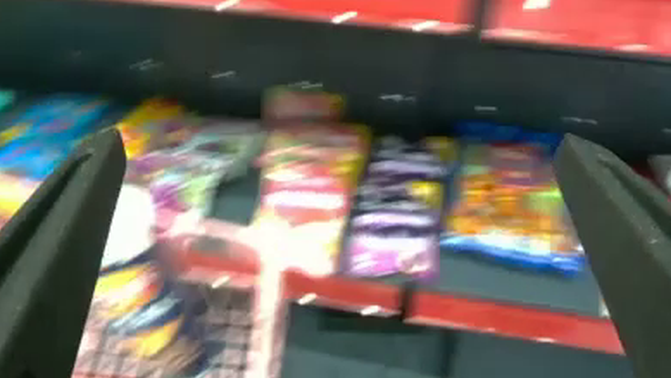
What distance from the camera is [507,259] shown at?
0.712 metres

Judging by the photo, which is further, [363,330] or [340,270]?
[363,330]

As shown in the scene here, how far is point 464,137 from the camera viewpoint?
0.827m

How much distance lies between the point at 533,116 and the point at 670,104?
17.5 centimetres

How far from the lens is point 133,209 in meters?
0.392

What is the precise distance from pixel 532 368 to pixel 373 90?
604 millimetres

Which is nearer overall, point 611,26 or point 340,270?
point 611,26

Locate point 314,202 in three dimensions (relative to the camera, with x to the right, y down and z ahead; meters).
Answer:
(-0.028, 0.018, 0.748)

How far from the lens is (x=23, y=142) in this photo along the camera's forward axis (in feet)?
2.701

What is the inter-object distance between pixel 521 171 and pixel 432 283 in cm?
21.0

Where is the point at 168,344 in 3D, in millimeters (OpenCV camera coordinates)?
(-144, 134, 479)

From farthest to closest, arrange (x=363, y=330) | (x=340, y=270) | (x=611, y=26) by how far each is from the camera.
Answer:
(x=363, y=330), (x=340, y=270), (x=611, y=26)

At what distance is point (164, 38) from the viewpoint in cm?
84.2

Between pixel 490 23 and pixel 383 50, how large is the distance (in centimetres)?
40.3

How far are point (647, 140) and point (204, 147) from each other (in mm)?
653

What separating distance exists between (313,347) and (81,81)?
63.6 cm

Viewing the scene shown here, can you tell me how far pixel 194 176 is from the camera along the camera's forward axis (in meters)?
0.767

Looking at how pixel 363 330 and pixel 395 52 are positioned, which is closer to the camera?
pixel 395 52

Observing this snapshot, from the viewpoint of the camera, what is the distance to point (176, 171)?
30.30 inches

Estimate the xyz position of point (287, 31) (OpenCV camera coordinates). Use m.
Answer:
(-0.069, -0.224, 0.796)

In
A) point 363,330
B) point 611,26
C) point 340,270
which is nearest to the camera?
point 611,26

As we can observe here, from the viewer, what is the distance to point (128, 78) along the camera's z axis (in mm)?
912

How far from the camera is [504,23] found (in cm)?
40.6
